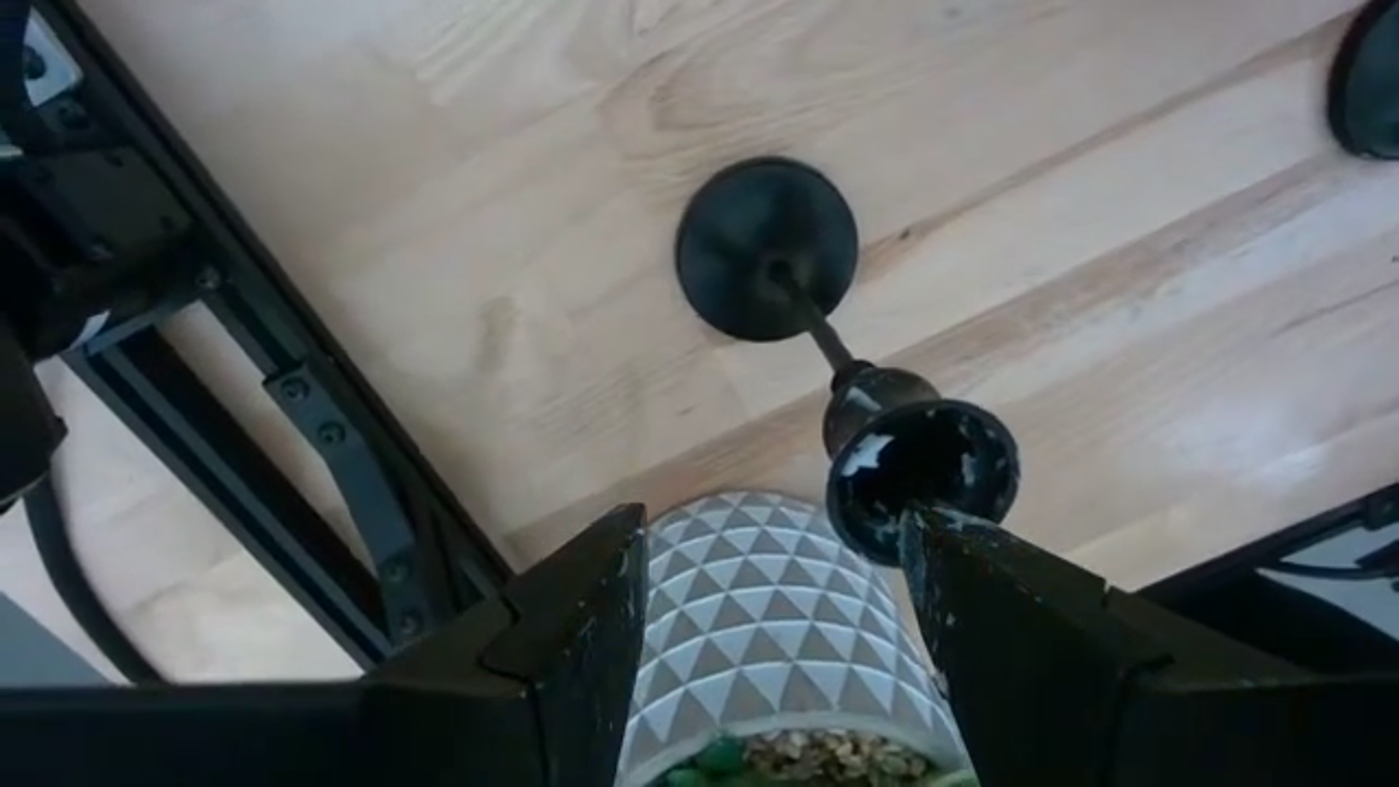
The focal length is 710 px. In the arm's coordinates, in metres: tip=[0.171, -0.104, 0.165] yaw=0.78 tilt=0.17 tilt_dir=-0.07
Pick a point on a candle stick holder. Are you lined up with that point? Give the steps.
Candle stick holder: pixel (923, 475)
Going straight down, the gripper lands at: (682, 241)
Offset right in the image ≈ 0.030 m
Offset up in the image ≈ -0.001 m
Image right, in the arm's axes = (cos(yaw), sin(yaw)) = (cos(0.78), sin(0.78)) = (0.711, 0.703)
Image up, in the arm's axes = (-sin(yaw), cos(yaw)) = (-0.703, 0.711)
Move = offset right * image right + offset up * image up = 0.030 * (0.711, 0.703) + (-0.001) * (-0.703, 0.711) = (0.022, 0.020) m
New position = tip + move = (0.171, -0.104) + (0.022, 0.020) = (0.193, -0.084) m
Distance to move = sqrt(0.022^2 + 0.020^2) = 0.030 m
Lined up (within 0.02 m)? 0.030 >= 0.02, so no
